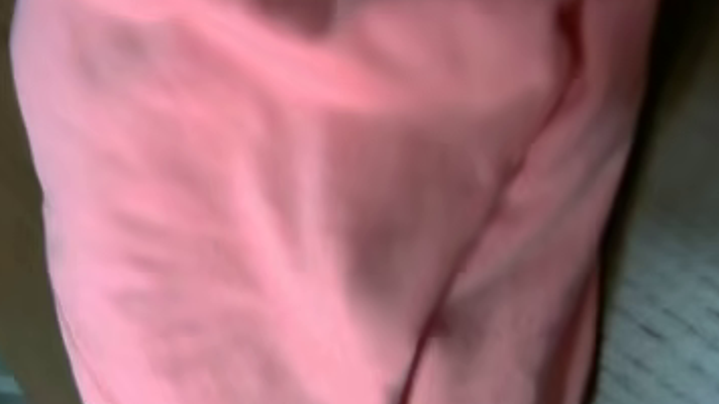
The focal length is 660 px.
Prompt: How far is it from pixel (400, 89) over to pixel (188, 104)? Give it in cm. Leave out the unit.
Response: 4.2

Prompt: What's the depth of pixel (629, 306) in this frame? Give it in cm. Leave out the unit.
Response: 12.2

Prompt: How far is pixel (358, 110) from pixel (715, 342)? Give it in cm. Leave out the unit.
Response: 7.3

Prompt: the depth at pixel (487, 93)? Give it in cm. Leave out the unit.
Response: 10.0

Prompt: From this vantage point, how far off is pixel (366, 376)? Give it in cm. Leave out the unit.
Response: 11.0

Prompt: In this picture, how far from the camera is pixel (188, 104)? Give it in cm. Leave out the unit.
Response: 12.0

